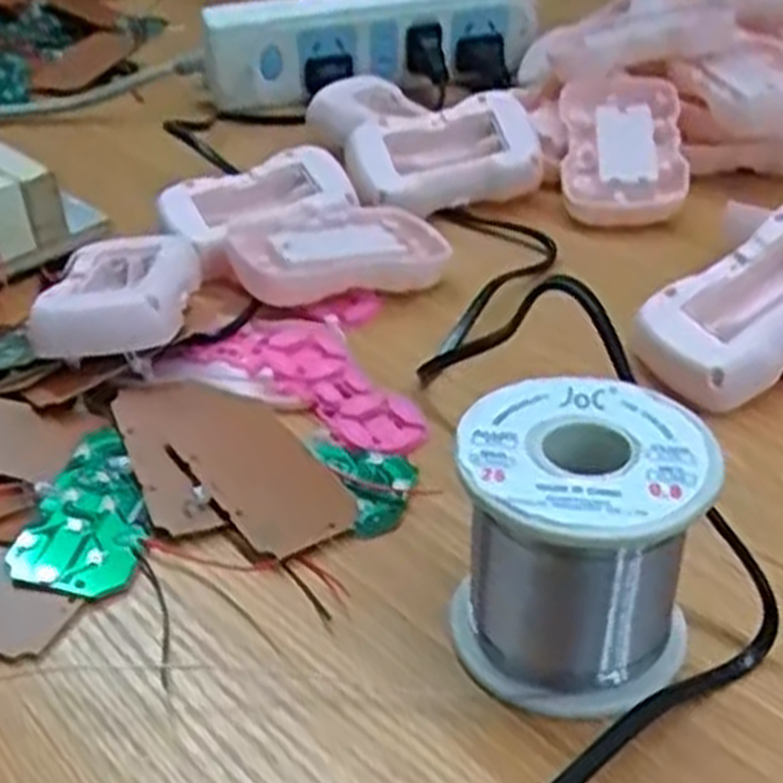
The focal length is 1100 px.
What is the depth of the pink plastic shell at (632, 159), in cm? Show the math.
Opposite edges: (624, 73), (624, 226)
Real span ≈ 7.1 cm
Span in pixels = 226 - 73 = 153 px
Distance from the camera = focal length × real span / span in pixels = 1100 × 7.1 / 153 = 51.0 cm
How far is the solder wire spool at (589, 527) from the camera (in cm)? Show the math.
Opposite edges: (587, 376), (587, 718)
Real span ≈ 8.9 cm
Span in pixels = 718 - 376 = 342 px
Distance from the camera = focal length × real span / span in pixels = 1100 × 8.9 / 342 = 28.6 cm
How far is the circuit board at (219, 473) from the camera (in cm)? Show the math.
Opposite edges: (127, 450), (355, 500)
Real span ≈ 7.7 cm
Span in pixels = √((355 - 127)² + (500 - 450)²) = 233 px
Distance from the camera = focal length × real span / span in pixels = 1100 × 7.7 / 233 = 36.4 cm
